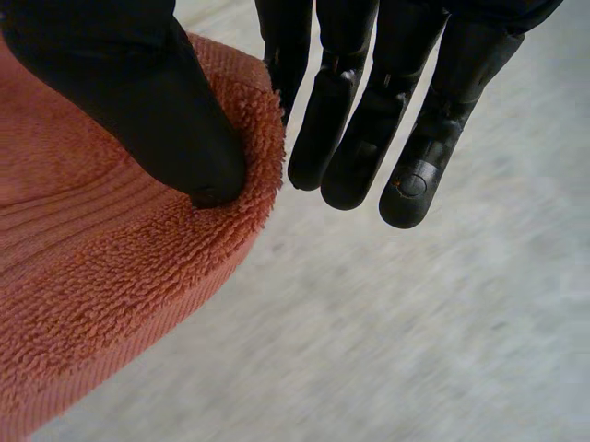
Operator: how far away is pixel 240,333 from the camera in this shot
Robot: 19.8in
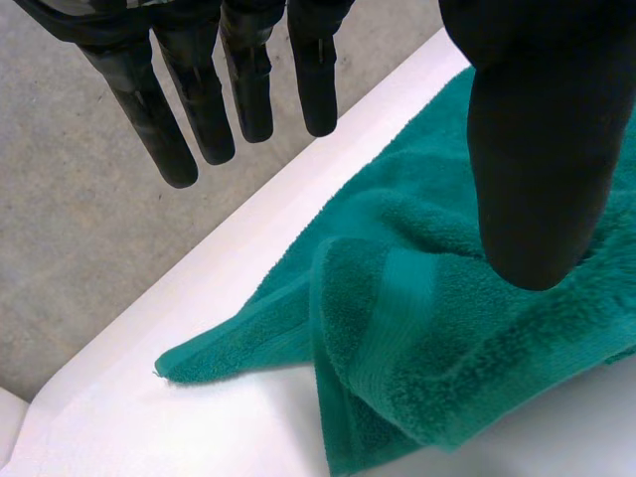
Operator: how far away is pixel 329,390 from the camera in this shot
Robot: 8.9in
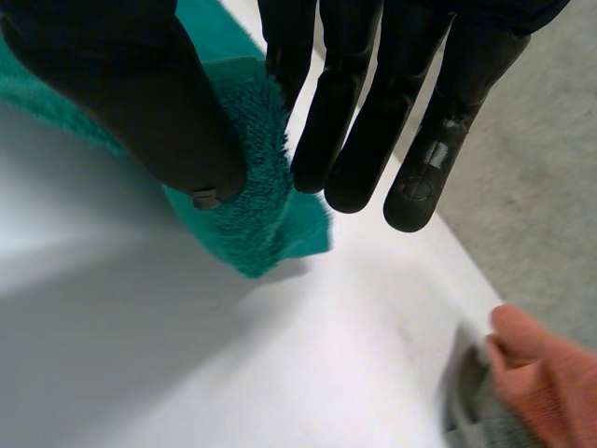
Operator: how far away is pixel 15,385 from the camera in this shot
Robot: 5.2in
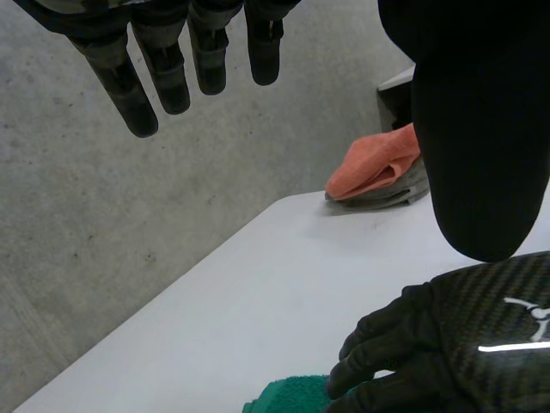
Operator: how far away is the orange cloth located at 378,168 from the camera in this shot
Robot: 23.1in
